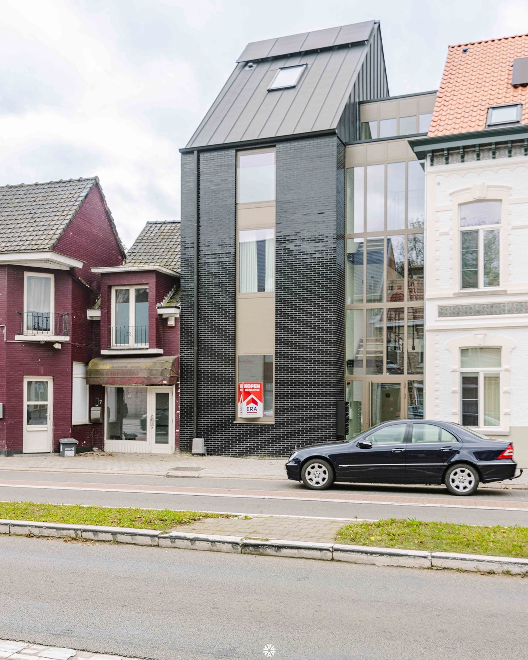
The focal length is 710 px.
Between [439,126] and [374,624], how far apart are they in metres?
15.8

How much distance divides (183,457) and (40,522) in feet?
37.2

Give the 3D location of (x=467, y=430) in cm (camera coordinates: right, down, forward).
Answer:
(390, 191, 1355)

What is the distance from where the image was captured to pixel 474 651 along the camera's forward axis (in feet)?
17.6

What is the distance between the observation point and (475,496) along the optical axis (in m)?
13.0

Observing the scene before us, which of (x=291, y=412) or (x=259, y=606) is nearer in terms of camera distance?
(x=259, y=606)

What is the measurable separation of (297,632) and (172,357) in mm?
16710

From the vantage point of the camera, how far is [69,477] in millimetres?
16752

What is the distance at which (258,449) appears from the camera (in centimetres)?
2083

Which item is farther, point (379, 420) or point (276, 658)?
point (379, 420)

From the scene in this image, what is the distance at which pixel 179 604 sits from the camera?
257 inches

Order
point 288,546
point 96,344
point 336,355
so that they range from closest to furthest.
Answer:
point 288,546 < point 336,355 < point 96,344

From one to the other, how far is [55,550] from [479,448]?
7814 millimetres

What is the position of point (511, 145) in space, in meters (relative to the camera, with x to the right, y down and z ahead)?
(6.34, -4.73, 17.92)

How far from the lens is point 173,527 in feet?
30.6

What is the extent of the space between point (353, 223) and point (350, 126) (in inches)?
125

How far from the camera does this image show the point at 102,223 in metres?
25.6

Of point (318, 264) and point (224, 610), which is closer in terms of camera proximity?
point (224, 610)

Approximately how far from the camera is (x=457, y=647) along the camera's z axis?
5448 mm

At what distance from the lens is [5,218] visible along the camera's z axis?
921 inches

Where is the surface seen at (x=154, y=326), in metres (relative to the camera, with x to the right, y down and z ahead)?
(-3.48, -0.11, 22.49)

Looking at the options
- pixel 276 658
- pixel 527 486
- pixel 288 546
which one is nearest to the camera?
pixel 276 658

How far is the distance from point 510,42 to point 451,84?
2988 millimetres
